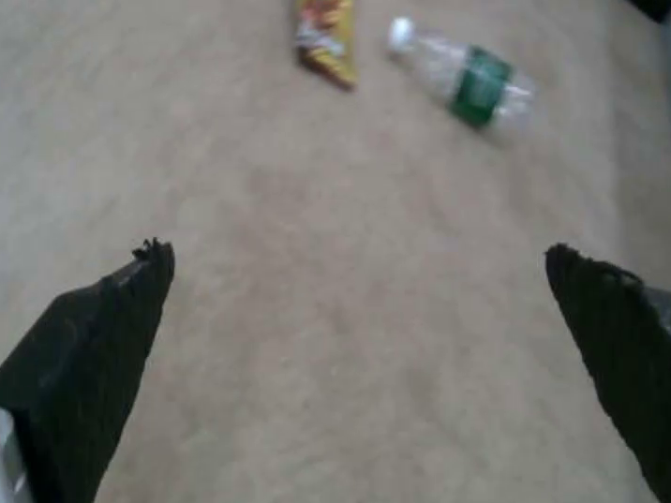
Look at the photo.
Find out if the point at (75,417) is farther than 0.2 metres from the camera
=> No
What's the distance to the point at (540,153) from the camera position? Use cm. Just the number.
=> 59.1
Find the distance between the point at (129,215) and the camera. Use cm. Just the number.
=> 32.8
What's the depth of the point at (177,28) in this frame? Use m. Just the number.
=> 0.446
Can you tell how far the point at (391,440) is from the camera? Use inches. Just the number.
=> 12.6
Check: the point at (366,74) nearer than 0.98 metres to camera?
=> Yes
